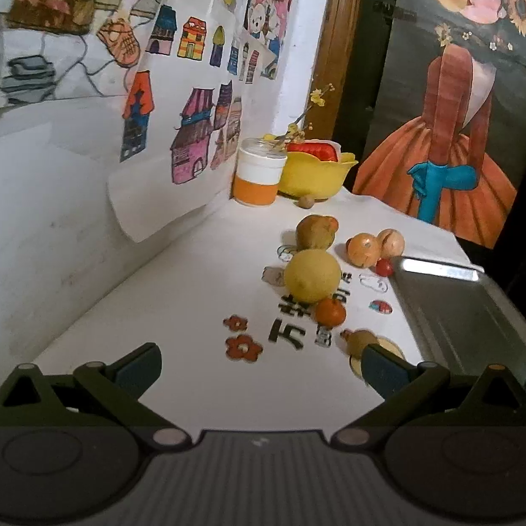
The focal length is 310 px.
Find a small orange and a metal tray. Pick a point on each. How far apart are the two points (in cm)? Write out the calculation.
Small orange: pixel (329, 311), depth ≈ 28.8 cm
Metal tray: pixel (465, 326), depth ≈ 33.0 cm
Difference in the image plane ≈ 19.6 cm
Depth difference = 33.0 − 28.8 = 4.2 cm
Straight-line distance = √(difference in the image plane² + depth difference²) = √(19.6² + 4.2²) = 20.0 cm
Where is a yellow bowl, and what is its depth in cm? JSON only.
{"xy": [306, 174], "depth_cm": 55.9}
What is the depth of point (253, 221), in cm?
47.9
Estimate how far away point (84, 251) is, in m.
0.227
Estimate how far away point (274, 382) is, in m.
0.225
